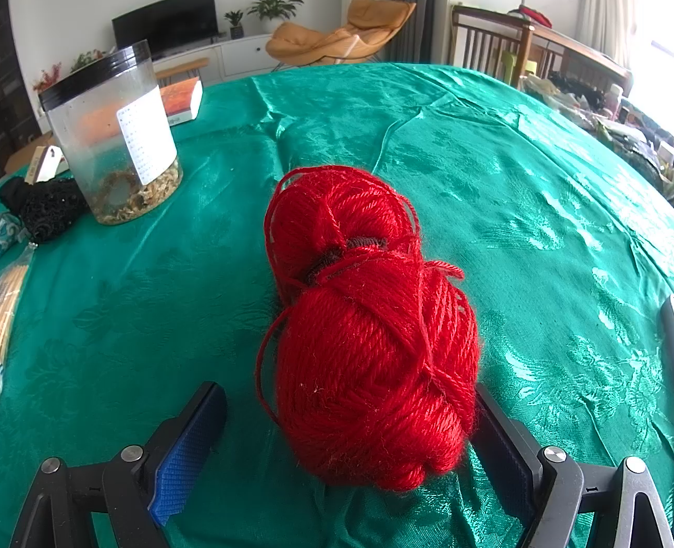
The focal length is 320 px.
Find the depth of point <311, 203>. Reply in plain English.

9.5 cm or so.

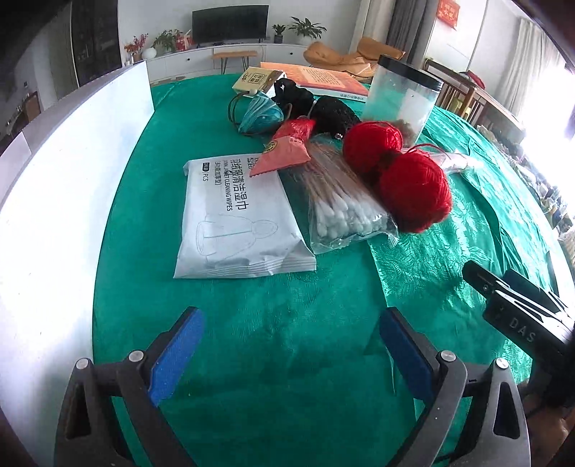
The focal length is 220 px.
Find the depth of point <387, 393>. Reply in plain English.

10.1 cm or so.

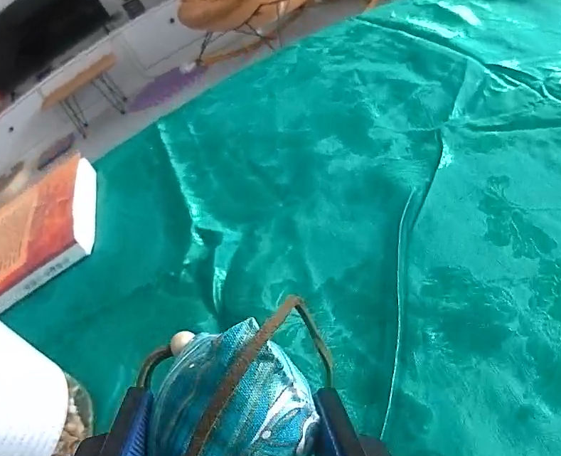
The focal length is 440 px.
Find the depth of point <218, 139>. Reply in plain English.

33.9 cm or so.

